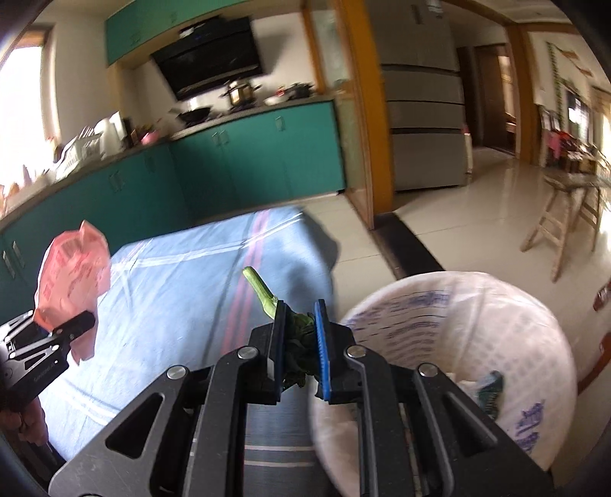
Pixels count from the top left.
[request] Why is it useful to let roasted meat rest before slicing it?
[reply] Resting helps the meat hold on to its juices when it is cut.
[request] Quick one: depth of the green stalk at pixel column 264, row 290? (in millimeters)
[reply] 148
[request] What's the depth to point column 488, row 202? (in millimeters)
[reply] 1368
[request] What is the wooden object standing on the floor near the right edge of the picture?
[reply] It is a wooden stool.
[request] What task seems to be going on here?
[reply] A piece of green vegetable scrap seems to be getting thrown away.
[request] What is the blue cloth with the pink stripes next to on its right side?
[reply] It is next to a bin lined with a white plastic bag.
